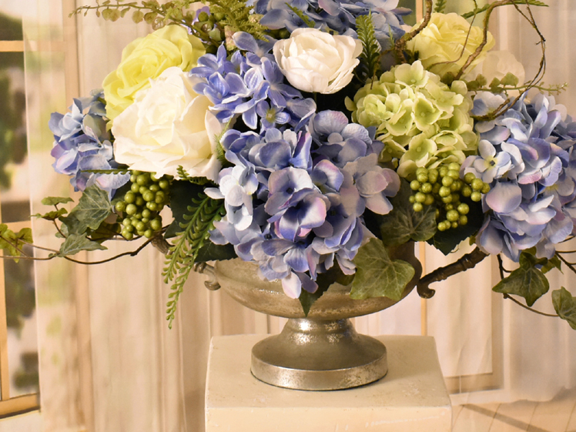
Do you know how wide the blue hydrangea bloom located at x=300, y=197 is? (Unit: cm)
15.9 cm
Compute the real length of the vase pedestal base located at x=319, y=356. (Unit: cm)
12.9 cm
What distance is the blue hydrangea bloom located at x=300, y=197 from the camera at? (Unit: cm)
89.8 cm
